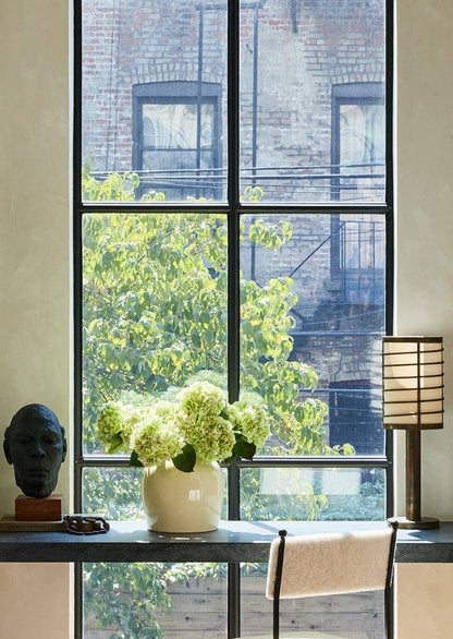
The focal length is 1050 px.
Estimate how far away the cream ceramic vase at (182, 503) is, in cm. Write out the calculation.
Opposite edges: (142, 498), (223, 498)
Physical size ≈ 32.3 cm
Size in the image = 223 - 142 = 81 px
Depth = focal length · physical size / size in the image = 1050 · 32.3 / 81 = 418.7 cm
